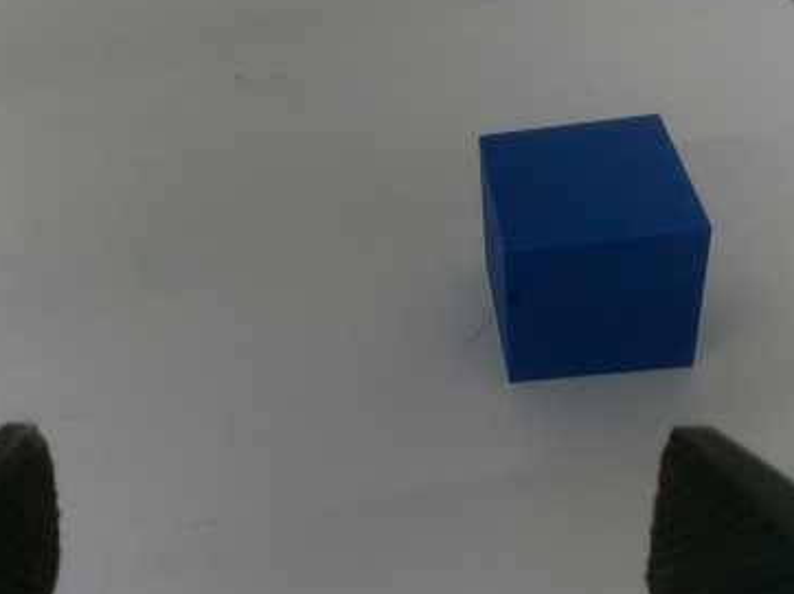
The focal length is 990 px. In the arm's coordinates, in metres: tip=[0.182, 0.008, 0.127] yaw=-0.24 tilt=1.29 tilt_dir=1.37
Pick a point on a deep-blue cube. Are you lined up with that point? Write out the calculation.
Deep-blue cube: pixel (595, 213)
Going straight down, the gripper lands: below the image
Offset right in the image ≈ 0.058 m
Offset up in the image ≈ 0.128 m
Image right, in the arm's axes = (cos(yaw), sin(yaw)) = (cos(-0.24), sin(-0.24)) = (0.971, -0.238)
Image up, in the arm's axes = (-sin(yaw), cos(yaw)) = (0.238, 0.971)
Move = offset right × image right + offset up × image up = 0.058 × (0.971, -0.238) + 0.128 × (0.238, 0.971) = (0.087, 0.110) m
Target = tip + move = (0.182, 0.008) + (0.087, 0.110) = (0.269, 0.118) m
Distance to move = √(0.087² + 0.110²) = 0.140 m
Lined up (within 0.02 m)? 0.140 ≥ 0.02, so no
